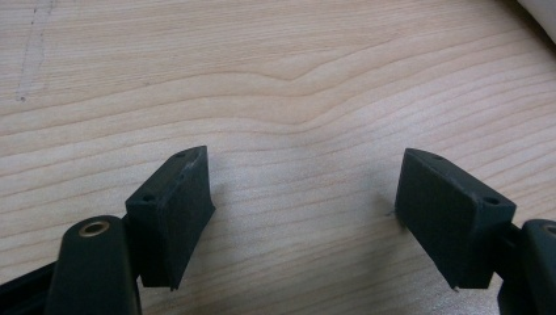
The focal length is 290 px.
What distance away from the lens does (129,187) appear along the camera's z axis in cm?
12.3

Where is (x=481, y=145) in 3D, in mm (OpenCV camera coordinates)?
(101, -6, 140)

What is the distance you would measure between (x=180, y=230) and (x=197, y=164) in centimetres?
2.1

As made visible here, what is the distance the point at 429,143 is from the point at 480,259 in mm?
80

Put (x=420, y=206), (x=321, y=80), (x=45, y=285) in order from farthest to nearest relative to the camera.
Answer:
(x=321, y=80) → (x=420, y=206) → (x=45, y=285)

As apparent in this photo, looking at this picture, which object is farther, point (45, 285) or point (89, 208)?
point (89, 208)

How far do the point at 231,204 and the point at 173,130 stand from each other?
46 millimetres

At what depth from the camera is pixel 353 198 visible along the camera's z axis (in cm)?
12.3

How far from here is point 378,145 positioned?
13.4cm

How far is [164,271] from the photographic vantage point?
0.225ft

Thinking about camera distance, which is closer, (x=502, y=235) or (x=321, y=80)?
(x=502, y=235)

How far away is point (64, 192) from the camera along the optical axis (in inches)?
4.67

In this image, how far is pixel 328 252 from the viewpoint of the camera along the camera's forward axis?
0.374 ft

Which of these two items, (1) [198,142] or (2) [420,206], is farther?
(1) [198,142]

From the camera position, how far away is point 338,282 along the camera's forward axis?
0.112 metres

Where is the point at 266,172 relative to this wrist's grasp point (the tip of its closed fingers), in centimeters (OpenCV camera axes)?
(-1.5, -0.1, 1.4)

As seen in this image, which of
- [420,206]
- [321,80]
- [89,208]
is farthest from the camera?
[321,80]

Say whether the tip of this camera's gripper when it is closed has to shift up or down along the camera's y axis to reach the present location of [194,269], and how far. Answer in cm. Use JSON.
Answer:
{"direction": "down", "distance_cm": 3.7}

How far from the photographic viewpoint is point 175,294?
0.108 m

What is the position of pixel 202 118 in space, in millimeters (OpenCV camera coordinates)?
(-36, -19, 137)

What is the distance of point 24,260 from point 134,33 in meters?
0.122

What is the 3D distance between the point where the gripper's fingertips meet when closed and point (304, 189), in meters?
0.013

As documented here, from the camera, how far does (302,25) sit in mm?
166

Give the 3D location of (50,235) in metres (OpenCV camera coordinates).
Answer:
(-0.090, 0.031, 0.111)

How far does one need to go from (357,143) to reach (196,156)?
79mm

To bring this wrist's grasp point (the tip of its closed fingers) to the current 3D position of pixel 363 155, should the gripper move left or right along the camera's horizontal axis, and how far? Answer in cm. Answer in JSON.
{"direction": "right", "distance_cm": 3.0}

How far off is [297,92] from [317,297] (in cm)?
9.5
